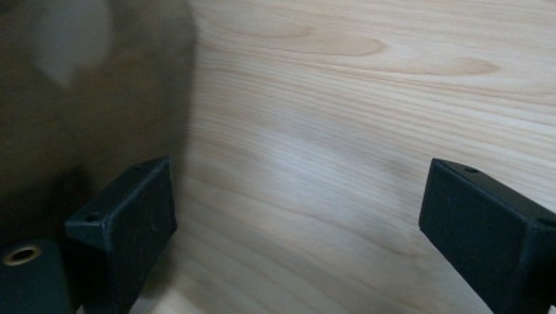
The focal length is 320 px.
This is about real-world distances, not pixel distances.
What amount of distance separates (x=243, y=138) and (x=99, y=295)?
3.89 inches

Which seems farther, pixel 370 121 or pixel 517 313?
pixel 370 121

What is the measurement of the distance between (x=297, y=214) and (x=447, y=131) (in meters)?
0.071

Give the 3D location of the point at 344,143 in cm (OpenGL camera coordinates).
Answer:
(2.9, 0.6, -14.1)

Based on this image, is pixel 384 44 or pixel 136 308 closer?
pixel 136 308

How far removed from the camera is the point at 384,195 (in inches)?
4.94

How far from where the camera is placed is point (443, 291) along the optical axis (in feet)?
0.347

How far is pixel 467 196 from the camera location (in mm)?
78

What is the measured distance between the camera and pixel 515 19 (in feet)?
0.509

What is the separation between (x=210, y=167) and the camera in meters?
0.148

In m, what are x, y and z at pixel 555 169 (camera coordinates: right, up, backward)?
(0.100, -0.005, -0.118)

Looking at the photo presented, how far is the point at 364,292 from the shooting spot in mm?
110

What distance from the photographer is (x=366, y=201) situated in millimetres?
126

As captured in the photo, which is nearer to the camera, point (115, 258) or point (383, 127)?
point (115, 258)

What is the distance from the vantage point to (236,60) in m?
0.182

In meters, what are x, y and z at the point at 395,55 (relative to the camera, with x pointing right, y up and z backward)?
(0.058, 0.050, -0.159)

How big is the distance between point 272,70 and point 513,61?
4.35 inches

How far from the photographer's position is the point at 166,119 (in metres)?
0.170

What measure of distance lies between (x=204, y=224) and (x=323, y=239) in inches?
2.00

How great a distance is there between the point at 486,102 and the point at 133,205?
142mm

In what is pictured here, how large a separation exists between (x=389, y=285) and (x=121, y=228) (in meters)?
0.089

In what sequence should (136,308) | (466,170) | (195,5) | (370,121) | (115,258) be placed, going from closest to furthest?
(115,258)
(466,170)
(136,308)
(370,121)
(195,5)

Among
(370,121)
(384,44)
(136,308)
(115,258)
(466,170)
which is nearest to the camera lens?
(115,258)
